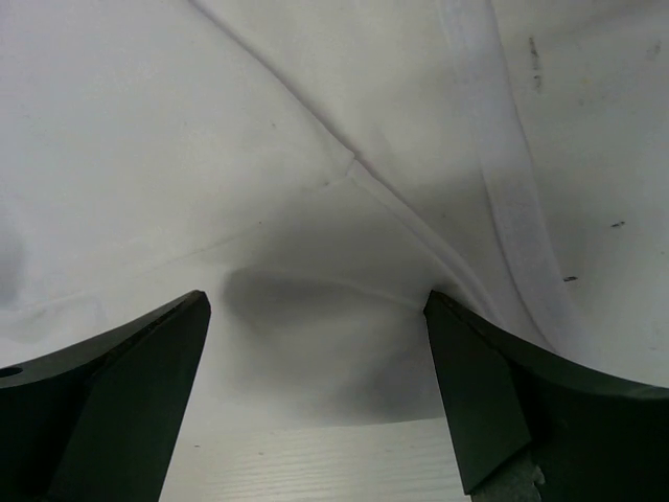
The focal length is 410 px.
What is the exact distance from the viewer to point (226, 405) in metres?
0.194

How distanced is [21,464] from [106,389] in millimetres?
21

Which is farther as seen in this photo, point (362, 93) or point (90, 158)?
point (90, 158)

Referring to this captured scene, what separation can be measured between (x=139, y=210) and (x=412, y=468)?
0.534 ft

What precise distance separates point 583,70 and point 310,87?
77 millimetres

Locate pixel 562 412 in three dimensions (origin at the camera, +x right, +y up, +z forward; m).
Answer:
(0.036, -0.025, 0.064)

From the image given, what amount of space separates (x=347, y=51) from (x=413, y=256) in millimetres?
69

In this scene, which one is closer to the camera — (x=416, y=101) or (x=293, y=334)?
(x=416, y=101)

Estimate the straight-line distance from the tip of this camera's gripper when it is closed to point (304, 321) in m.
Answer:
0.019

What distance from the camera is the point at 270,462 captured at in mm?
206

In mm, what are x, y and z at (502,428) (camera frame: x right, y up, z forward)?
(36, -36, 87)

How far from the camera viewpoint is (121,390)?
0.090m

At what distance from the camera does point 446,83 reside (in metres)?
0.118

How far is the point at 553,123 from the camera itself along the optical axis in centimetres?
11.7

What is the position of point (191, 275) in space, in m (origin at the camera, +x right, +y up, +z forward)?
(-0.058, -0.007, 0.166)

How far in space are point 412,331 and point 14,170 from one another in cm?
17.0

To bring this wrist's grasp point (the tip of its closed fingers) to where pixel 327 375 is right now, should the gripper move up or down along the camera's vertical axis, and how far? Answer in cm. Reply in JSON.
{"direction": "down", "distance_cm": 3.4}

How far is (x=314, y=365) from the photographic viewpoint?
17.3cm

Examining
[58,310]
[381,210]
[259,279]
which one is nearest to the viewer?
[381,210]

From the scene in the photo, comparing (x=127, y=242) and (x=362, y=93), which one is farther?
(x=127, y=242)

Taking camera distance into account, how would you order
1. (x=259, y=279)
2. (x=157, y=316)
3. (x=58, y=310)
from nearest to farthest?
(x=157, y=316) < (x=259, y=279) < (x=58, y=310)

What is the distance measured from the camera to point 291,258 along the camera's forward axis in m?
0.154

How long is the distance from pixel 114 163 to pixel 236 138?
51mm

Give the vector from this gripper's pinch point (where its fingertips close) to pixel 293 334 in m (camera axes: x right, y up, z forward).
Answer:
(-0.011, -0.015, 0.019)

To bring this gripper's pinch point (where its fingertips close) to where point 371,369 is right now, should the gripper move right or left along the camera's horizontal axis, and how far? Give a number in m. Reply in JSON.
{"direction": "right", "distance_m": 0.021}

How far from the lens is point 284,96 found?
12.9 cm

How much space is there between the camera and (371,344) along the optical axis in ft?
0.533
